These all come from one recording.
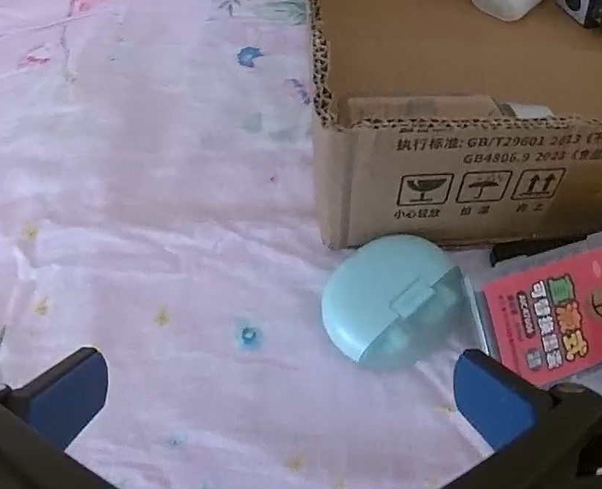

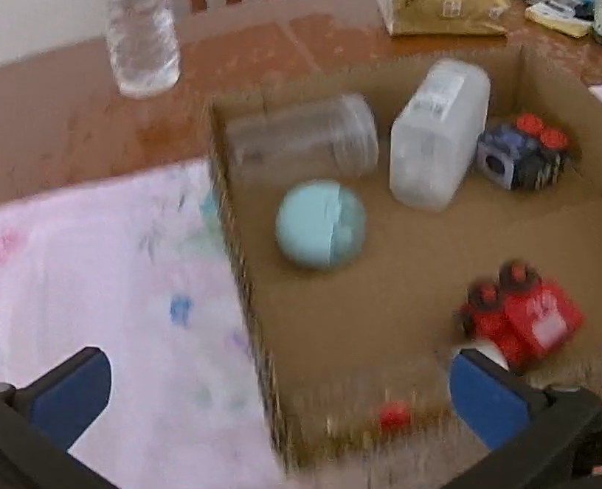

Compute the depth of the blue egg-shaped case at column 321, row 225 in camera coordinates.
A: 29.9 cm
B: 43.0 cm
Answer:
A
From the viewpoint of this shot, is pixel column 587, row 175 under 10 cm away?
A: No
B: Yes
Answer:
A
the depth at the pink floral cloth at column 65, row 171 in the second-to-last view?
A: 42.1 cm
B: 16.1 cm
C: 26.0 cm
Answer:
C
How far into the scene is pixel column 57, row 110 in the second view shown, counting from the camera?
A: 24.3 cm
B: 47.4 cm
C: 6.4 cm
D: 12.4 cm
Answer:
B
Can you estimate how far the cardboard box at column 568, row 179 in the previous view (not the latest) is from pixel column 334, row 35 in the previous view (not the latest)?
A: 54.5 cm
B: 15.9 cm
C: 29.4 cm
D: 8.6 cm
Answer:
B
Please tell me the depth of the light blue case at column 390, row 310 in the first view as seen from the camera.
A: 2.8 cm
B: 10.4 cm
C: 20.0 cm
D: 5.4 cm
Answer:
C
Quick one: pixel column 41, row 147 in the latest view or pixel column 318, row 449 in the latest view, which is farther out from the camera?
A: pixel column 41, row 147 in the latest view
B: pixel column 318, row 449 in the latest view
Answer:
A
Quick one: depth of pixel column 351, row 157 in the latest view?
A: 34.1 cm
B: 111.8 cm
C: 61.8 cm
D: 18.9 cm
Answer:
A
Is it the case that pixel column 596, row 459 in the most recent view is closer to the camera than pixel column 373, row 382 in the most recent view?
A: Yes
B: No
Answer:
A
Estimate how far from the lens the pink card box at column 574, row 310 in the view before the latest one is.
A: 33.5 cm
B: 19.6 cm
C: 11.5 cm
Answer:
B
